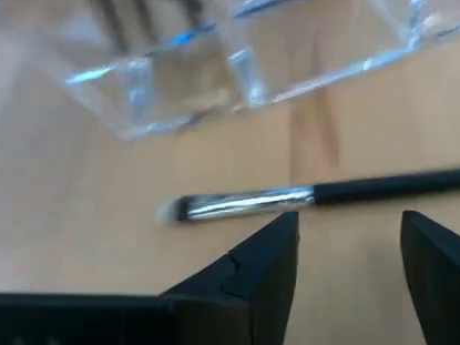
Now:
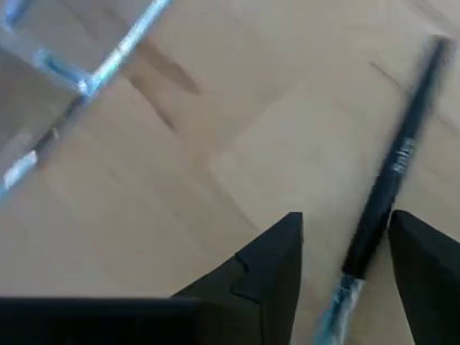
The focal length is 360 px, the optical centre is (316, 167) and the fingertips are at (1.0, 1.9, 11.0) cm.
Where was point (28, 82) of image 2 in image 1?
[222, 66]
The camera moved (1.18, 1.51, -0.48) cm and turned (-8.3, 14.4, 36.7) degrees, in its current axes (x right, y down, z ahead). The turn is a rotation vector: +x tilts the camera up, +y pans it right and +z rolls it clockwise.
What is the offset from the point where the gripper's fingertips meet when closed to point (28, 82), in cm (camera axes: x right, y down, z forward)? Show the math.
In image 1: (222, 66)
Lens distortion: small
Corrected for the turn = (222, 66) rotated by (8.3, -14.4, -36.7) degrees = (46, 116)
Disparity in y = 116 - 82 = 34 px
Pixels from centre = 116 - 167 = -51 px
Depth = (focal length * move down - pixels from centre * move ahead) / disparity = (360 * 1.51 - (-51) * (-0.48)) / 34 = (543.6 - 24.48) / 34 = 519.12 / 34 = 15.3 cm
Right of the camera ≈ -12.4 cm
Down from the camera ≈ -3.6 cm
Offset = (right, down, depth) - fingertips = (-12.4, -3.6, 15.3) - (1.0, 1.9, 11.0) = (-13.4, -5.5, 4.3) cm
Would the fingertips close on that exact spot? no
